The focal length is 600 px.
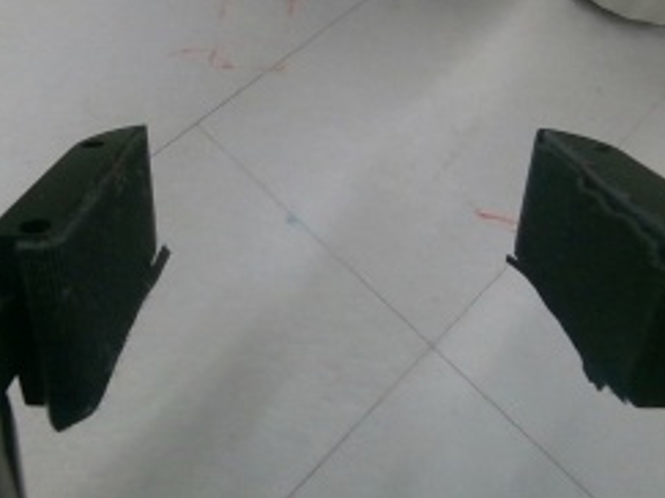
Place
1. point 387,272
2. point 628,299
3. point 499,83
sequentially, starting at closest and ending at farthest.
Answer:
1. point 628,299
2. point 387,272
3. point 499,83

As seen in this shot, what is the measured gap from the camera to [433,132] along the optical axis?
177mm

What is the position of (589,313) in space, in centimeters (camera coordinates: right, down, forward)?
(4.0, 1.0, 9.5)

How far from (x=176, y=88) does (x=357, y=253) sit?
7.6 centimetres

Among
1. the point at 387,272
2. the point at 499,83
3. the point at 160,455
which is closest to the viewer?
the point at 160,455

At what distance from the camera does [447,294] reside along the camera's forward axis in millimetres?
157

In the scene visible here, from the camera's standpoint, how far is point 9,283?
0.075 m

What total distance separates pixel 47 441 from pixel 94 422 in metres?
0.011

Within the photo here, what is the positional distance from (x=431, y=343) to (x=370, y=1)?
11.6cm

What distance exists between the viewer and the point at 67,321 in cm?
7.7

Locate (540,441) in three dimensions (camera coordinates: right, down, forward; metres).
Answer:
(0.048, 0.045, 0.143)

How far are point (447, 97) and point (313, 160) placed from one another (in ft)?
0.155

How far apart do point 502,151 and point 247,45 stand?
0.281 feet

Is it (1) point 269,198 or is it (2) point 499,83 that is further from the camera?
(2) point 499,83

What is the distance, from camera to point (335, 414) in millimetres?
142

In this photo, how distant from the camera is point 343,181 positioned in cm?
16.8

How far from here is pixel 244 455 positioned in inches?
5.39

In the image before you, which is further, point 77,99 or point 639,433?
point 77,99

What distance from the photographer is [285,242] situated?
0.523 feet

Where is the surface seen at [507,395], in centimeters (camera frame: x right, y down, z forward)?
(4.2, 3.5, 14.7)

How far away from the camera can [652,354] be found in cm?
8.2

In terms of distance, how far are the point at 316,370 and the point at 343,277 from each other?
0.083 feet

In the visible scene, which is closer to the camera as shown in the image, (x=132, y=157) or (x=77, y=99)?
(x=132, y=157)
